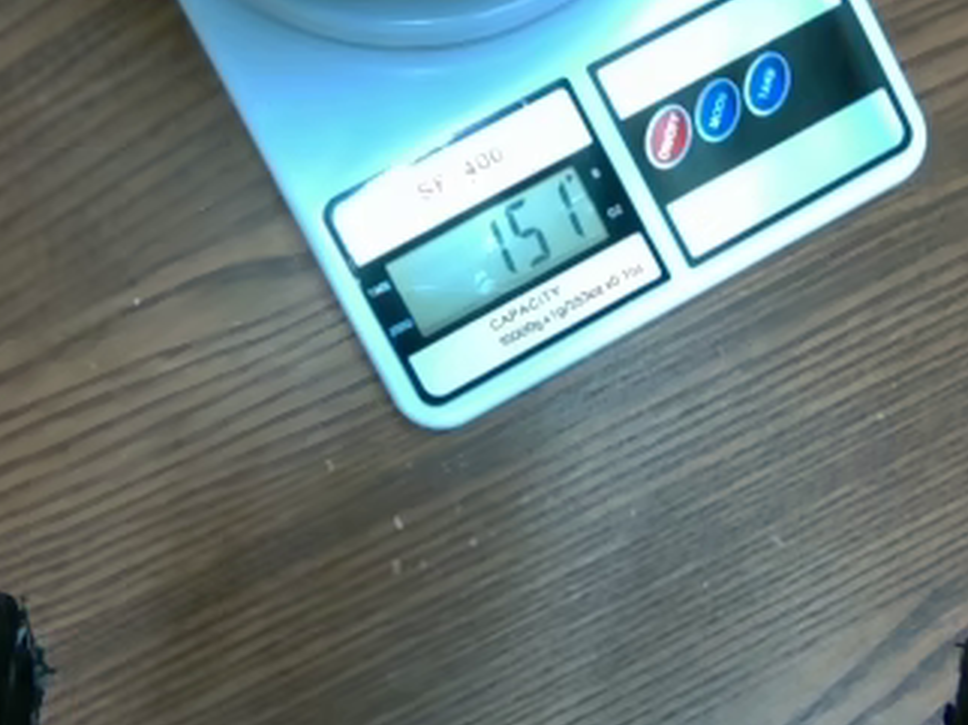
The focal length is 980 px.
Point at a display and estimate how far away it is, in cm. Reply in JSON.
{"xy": [533, 230], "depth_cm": 23.8}
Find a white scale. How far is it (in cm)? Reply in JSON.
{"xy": [566, 124], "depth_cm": 23.7}
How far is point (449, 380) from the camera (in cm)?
23.5
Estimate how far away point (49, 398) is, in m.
0.245
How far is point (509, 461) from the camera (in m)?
0.250
